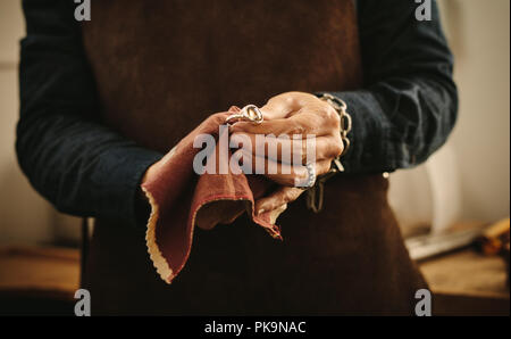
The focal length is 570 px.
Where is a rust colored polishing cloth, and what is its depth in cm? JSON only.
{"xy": [197, 197], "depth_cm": 46.4}
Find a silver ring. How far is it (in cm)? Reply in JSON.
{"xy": [246, 115], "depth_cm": 48.0}
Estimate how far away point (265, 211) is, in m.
0.502
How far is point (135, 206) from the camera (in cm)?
58.5
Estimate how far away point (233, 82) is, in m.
0.643
